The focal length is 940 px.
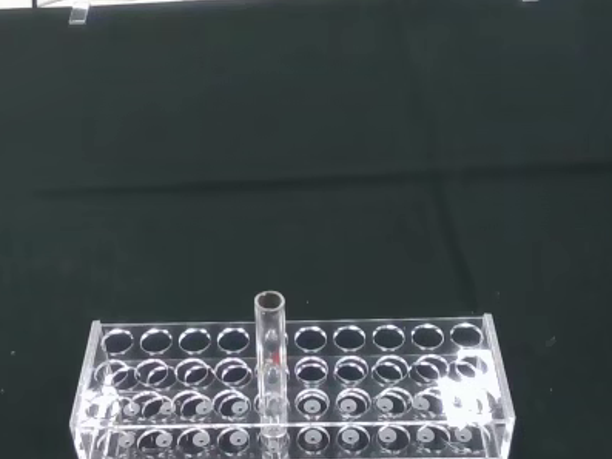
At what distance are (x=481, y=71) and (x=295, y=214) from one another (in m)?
0.29

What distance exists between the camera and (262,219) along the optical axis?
30.40 inches

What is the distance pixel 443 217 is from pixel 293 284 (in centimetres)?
14.4

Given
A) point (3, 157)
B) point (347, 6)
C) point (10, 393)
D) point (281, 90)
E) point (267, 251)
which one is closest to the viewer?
point (10, 393)

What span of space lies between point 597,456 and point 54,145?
528mm

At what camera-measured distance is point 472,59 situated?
37.75 inches

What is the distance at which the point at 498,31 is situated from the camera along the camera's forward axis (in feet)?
3.29

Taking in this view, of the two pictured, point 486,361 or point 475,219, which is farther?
point 475,219

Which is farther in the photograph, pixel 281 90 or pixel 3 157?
pixel 281 90

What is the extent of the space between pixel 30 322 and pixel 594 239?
438 mm

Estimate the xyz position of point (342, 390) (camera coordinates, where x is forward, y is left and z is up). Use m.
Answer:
(0.579, -0.023, -0.099)

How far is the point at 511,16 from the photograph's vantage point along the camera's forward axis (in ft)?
3.37

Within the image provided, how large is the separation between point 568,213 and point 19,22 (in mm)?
619

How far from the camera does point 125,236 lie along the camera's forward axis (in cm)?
75.7

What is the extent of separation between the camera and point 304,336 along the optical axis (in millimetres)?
600

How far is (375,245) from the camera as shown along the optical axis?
74.8 centimetres

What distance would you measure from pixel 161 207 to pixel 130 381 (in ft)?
0.75

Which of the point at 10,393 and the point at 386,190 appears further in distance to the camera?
the point at 386,190

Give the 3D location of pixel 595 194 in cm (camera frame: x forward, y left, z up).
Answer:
(79.5, -24.1, 2.9)

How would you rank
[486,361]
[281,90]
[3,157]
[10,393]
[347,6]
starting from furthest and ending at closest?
[347,6], [281,90], [3,157], [10,393], [486,361]

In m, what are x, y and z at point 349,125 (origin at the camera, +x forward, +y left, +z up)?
(0.873, -0.040, 0.097)

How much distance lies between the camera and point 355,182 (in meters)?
0.81

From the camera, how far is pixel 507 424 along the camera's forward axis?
0.54 m
